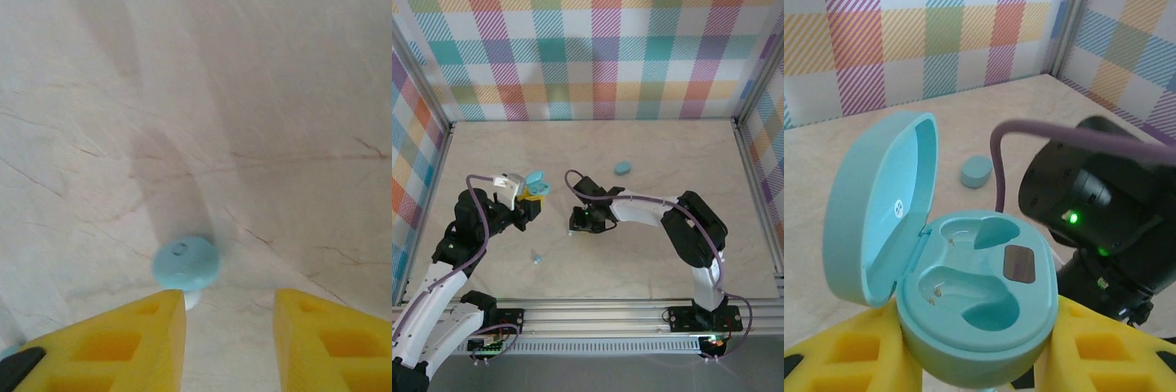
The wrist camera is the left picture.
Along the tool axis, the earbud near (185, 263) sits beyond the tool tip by 16 millimetres.
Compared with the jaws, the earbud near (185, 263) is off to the left.
